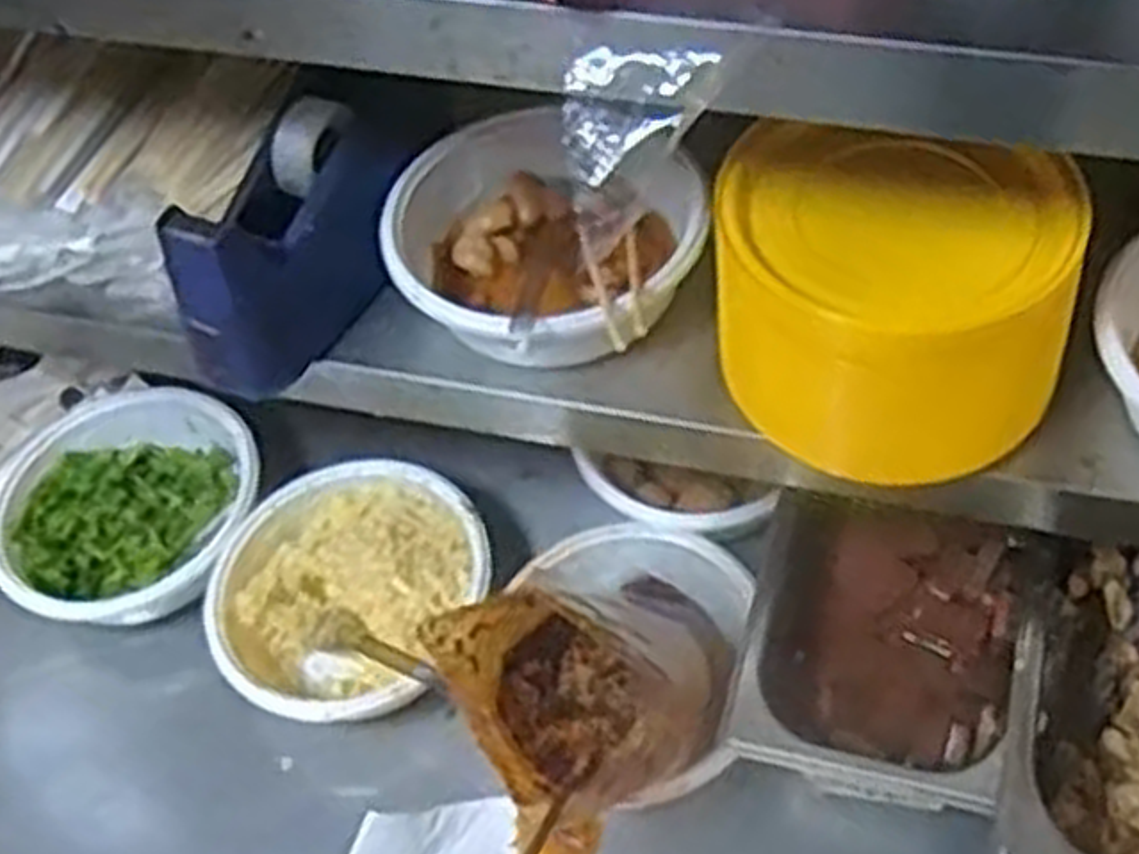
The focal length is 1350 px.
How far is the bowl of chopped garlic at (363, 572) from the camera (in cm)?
84.6
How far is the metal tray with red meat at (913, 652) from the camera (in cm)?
78.4
